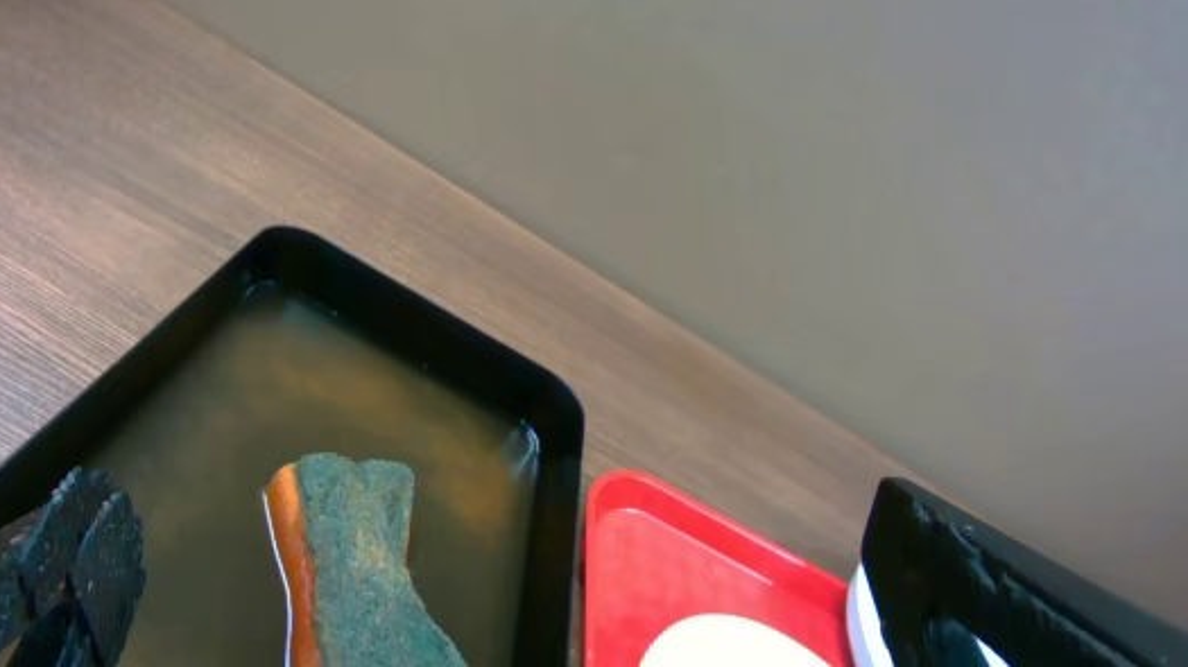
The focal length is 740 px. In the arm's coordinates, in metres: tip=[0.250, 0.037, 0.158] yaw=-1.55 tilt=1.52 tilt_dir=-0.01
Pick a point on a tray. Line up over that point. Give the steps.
Tray: at (306, 360)
Going straight down, the gripper lands: below the picture
Error right in the picture ≈ -0.009 m
Error up in the picture ≈ 0.224 m
Picture right, in the arm's axes = (cos(yaw), sin(yaw)) = (cos(-1.55), sin(-1.55)) = (0.021, -1.000)
Picture up, in the arm's axes = (-sin(yaw), cos(yaw)) = (1.000, 0.021)
Move = error right × picture right + error up × picture up = -0.009 × (0.021, -1.000) + 0.224 × (1.000, 0.021) = (0.224, 0.014) m
New position = tip + move = (0.250, 0.037) + (0.224, 0.014) = (0.474, 0.051) m
Length of the move = √(0.224² + 0.014²) = 0.224 m
Lined up to begin with (within 0.02 m)? 0.224 ≥ 0.02, so no
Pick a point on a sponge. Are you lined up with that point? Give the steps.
Sponge: at (336, 500)
Going straight down, the gripper lands: below the picture
Error right in the picture ≈ 0.016 m
Error up in the picture ≈ 0.125 m
Picture right, in the arm's axes = (cos(yaw), sin(yaw)) = (cos(-1.55), sin(-1.55)) = (0.021, -1.000)
Picture up, in the arm's axes = (-sin(yaw), cos(yaw)) = (1.000, 0.021)
Move = error right × picture right + error up × picture up = 0.016 × (0.021, -1.000) + 0.125 × (1.000, 0.021) = (0.125, -0.013) m
New position = tip + move = (0.250, 0.037) + (0.125, -0.013) = (0.375, 0.024) m
Length of the move = √(0.125² + (-0.013)²) = 0.126 m
Lined up (within 0.02 m)? 0.126 ≥ 0.02, so no
